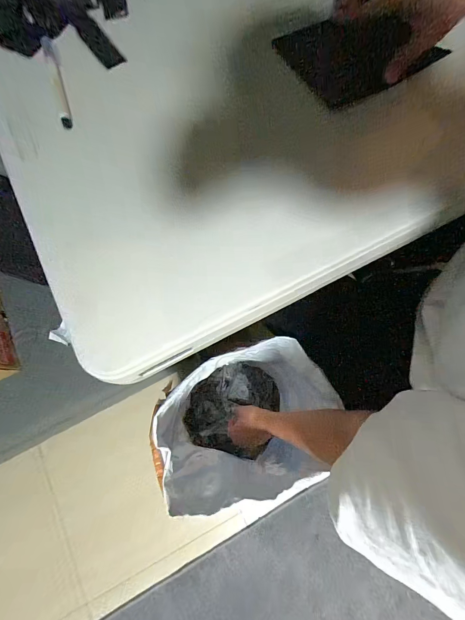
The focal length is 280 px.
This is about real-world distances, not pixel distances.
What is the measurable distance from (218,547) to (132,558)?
0.26 metres

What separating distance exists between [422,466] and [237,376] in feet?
2.29

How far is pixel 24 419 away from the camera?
0.57 meters

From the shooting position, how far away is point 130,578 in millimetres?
834

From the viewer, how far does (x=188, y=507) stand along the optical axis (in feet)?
1.37

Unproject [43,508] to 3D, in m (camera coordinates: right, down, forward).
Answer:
(-0.583, 0.613, 0.858)

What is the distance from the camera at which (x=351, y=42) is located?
336 mm

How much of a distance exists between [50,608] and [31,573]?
0.12 meters

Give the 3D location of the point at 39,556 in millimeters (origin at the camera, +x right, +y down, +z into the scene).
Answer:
(-570, 730, 824)

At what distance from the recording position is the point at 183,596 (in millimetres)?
815

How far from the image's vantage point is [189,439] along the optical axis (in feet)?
2.61

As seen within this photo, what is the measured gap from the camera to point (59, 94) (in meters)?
0.32

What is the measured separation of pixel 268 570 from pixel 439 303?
923mm

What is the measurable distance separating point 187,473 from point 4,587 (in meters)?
0.79

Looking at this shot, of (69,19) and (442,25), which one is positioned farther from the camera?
(69,19)

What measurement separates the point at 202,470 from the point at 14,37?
69.6 cm

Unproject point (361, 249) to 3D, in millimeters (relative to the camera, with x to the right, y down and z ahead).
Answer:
(128, -60, 277)

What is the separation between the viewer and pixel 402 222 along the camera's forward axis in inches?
11.22

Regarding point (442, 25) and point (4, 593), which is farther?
point (4, 593)

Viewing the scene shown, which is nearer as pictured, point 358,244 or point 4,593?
point 358,244

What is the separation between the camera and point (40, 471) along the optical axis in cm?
88.0

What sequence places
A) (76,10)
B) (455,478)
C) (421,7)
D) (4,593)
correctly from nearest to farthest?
(455,478)
(421,7)
(76,10)
(4,593)

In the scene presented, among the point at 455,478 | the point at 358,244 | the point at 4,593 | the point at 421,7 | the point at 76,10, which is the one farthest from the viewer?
the point at 4,593
